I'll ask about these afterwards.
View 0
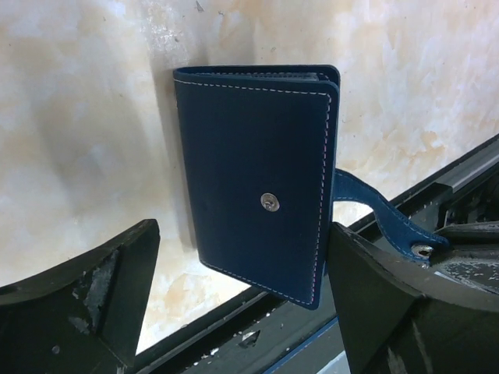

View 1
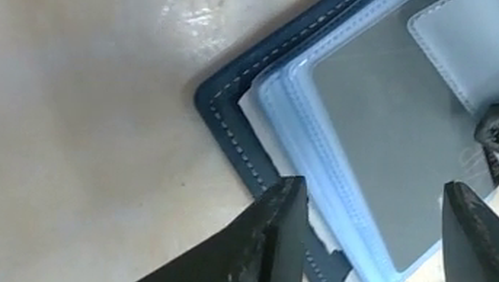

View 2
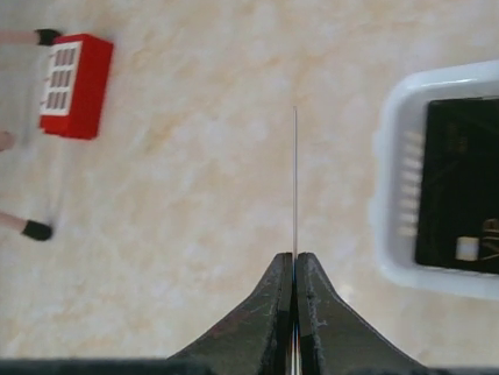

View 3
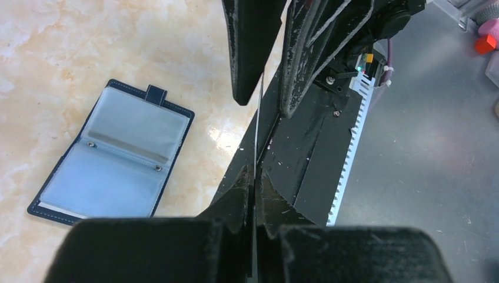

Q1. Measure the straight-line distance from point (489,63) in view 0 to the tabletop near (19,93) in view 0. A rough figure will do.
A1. It's about 0.38 metres.

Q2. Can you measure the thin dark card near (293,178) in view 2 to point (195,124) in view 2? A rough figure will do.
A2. 0.12 metres or so.

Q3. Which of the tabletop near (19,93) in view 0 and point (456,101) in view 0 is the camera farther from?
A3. That's point (456,101) in view 0.

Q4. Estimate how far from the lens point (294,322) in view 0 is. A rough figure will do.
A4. Roughly 0.29 metres.

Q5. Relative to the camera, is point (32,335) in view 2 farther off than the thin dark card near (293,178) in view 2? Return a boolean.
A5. True

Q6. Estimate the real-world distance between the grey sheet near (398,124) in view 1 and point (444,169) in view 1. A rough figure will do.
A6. roughly 0.03 metres

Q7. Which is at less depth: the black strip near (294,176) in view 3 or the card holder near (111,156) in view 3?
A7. The card holder, it seems.

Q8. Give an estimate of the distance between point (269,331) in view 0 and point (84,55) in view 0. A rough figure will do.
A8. Estimated: 0.23 metres.

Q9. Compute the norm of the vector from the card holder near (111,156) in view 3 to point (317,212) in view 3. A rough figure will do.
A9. About 0.26 metres, straight-line.

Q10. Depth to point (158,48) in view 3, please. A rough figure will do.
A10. It's 0.32 metres away.

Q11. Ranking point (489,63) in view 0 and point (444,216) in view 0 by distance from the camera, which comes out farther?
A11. It would be point (444,216) in view 0.

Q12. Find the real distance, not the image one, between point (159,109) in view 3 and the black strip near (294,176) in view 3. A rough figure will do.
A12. They're about 0.19 metres apart.

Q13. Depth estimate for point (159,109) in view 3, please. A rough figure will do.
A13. About 0.29 metres.

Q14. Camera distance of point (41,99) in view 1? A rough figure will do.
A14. Estimated at 0.14 metres.

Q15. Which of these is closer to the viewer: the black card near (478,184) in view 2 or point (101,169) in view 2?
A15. That would be the black card near (478,184) in view 2.

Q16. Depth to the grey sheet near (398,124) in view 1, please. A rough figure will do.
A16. Looks like 0.18 metres.

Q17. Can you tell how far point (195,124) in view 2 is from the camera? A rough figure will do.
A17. About 0.42 metres.

